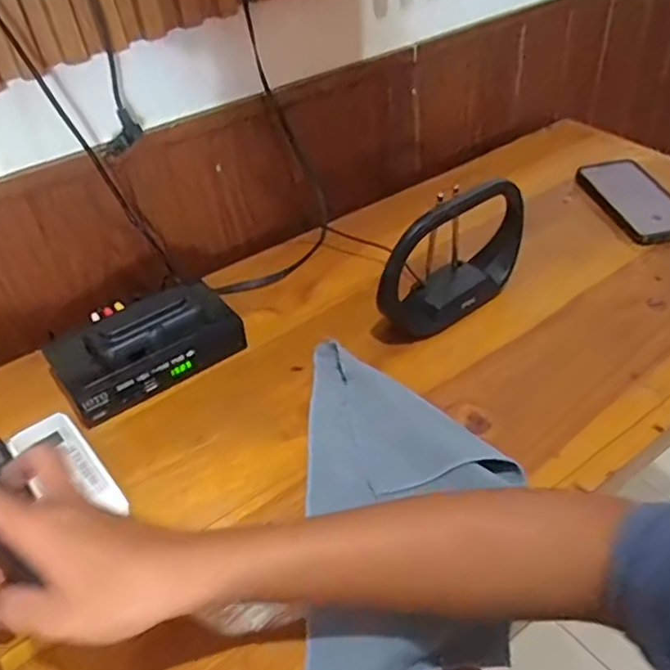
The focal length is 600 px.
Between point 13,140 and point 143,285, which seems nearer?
point 13,140

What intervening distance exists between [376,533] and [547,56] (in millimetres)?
1016

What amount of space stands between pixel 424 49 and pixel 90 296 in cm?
50.8

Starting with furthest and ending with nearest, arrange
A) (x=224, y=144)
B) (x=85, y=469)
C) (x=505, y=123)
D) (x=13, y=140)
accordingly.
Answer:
(x=505, y=123) → (x=224, y=144) → (x=13, y=140) → (x=85, y=469)

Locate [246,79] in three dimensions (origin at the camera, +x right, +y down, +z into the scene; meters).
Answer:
(-0.096, -0.273, 0.680)

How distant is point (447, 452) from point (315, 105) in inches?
19.32

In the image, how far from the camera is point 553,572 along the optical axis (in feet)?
0.997

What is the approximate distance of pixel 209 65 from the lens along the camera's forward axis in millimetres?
661

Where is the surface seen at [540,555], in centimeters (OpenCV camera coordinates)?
(10.5, 11.3, 30.2)

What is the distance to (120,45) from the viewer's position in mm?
599

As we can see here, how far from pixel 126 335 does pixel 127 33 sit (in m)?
0.291

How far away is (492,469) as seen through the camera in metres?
0.458

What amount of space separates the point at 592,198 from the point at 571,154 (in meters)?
0.170

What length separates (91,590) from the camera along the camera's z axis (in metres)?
0.307

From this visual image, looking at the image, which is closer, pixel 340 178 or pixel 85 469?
pixel 85 469

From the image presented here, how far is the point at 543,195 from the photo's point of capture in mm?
807

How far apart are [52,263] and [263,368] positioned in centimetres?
26.0

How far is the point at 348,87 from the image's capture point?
2.557 feet

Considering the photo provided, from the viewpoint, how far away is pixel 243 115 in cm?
70.3

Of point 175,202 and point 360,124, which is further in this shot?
point 360,124

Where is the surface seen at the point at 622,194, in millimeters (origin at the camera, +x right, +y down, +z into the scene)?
(342, -165, 750)

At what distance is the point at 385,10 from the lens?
2.514 feet

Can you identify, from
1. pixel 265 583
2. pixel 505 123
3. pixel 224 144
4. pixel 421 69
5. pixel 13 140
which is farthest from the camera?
pixel 505 123
